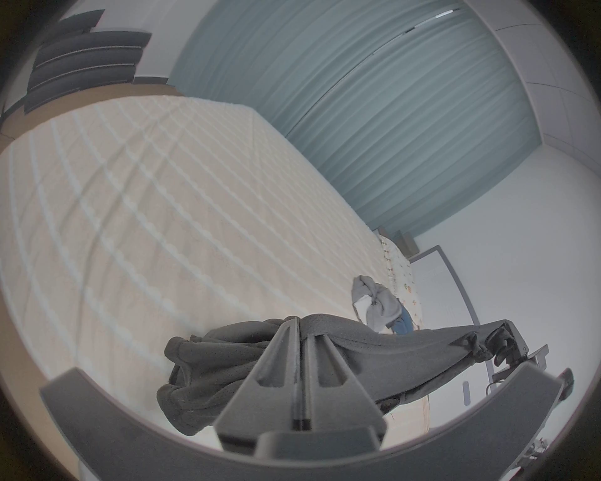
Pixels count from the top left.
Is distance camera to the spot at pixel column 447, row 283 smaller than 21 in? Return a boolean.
false
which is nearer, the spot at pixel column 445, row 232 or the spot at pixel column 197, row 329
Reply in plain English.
The spot at pixel column 197, row 329, it seems.
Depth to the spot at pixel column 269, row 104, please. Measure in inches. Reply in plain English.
It's roughly 45.3 in from the lens.
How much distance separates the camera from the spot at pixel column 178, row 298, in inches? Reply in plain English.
8.3 in from the camera.
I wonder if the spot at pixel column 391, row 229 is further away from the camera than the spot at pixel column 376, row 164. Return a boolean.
true
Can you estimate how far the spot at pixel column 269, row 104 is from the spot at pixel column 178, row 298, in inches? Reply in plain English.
It's about 62.4 in.
